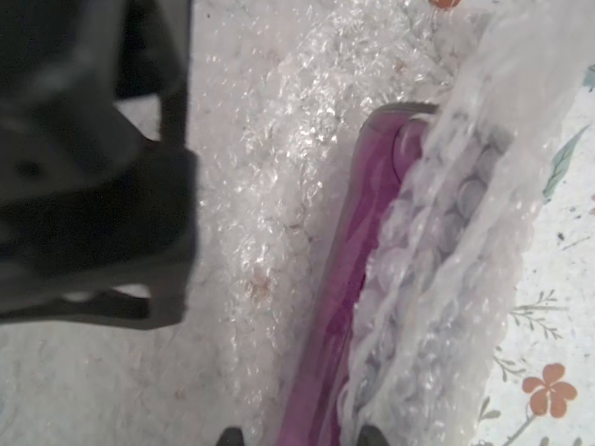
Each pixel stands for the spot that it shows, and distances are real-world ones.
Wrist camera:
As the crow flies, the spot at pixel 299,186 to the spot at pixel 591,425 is 138 mm.
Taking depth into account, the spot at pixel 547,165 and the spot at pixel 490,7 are 63 mm apart.
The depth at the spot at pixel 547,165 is 143 mm.
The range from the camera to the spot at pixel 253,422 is 169 mm.
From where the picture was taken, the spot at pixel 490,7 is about 152 mm away.
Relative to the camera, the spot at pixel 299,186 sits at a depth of 170 mm.
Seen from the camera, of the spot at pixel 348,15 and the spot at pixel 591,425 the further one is the spot at pixel 348,15.
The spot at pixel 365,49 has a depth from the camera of 165 mm.
